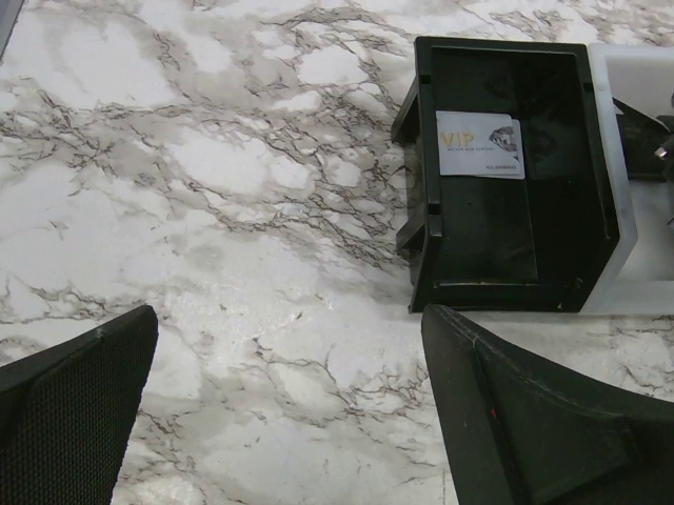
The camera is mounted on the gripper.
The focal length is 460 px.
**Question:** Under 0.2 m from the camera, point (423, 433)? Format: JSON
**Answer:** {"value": false}

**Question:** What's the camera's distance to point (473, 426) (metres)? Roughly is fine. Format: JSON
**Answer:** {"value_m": 0.11}

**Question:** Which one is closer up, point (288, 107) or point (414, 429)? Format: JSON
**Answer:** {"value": "point (414, 429)"}

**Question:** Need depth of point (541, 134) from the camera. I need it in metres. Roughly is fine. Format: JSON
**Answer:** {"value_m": 0.36}

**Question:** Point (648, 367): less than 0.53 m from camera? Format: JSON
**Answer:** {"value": true}

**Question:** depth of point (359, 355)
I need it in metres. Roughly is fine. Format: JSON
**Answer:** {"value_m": 0.33}

